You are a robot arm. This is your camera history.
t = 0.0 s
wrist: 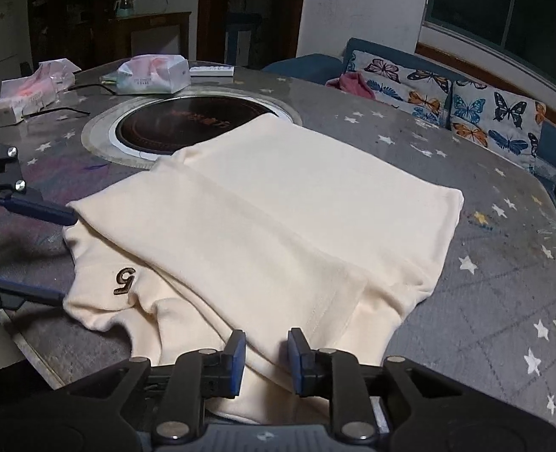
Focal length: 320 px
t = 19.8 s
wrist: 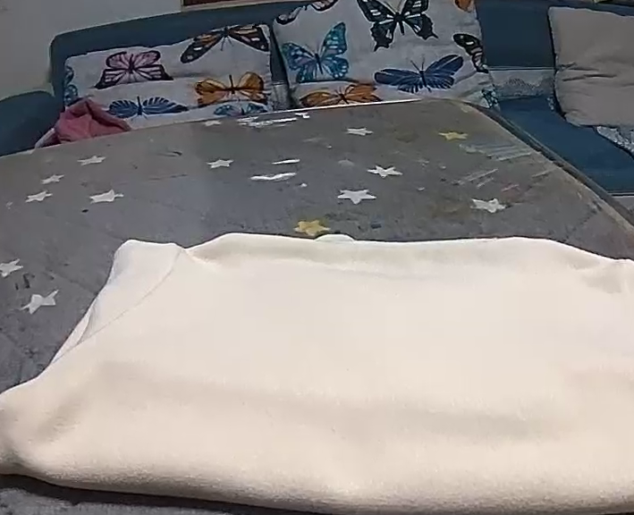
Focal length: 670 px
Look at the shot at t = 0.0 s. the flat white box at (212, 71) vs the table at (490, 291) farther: The flat white box
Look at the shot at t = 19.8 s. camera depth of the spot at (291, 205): 43.6 cm
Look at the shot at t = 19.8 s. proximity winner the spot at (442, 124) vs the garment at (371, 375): The garment at (371, 375)
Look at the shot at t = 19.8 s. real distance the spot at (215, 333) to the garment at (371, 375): 6.7 cm
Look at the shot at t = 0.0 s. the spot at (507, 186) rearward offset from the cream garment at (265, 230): 19.4 cm
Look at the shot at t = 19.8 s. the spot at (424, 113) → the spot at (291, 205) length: 26.6 cm
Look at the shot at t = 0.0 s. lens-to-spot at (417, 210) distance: 29.0 cm
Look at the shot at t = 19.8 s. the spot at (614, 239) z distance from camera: 36.0 cm
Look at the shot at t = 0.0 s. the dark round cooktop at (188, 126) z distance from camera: 40.2 cm
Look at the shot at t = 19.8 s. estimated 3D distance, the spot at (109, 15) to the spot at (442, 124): 169.5 cm
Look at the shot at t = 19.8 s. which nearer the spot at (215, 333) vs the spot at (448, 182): The spot at (215, 333)
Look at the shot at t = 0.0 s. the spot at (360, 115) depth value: 50.7 cm
